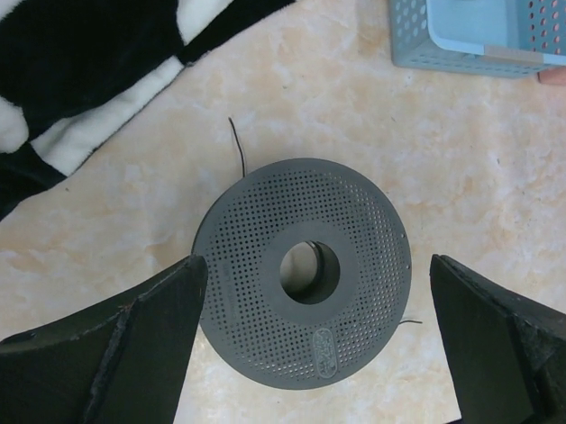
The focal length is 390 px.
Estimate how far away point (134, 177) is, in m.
0.356
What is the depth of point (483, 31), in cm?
49.1
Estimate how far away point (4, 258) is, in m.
0.320
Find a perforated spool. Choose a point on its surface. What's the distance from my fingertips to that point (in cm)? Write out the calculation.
Where the fingertips would meet: at (318, 258), depth ≈ 14.9 cm
Perforated spool: at (353, 218), depth ≈ 35.2 cm
Ahead = object depth - fingertip depth = 35.2 - 14.9 = 20.3 cm
Right of the fingertips ≈ 3.2 cm
Down from the fingertips ≈ -1.0 cm
Distance = √(ahead² + right² + down²) = √(20.3² + 3.2² + (-1.0)²) = 20.6 cm
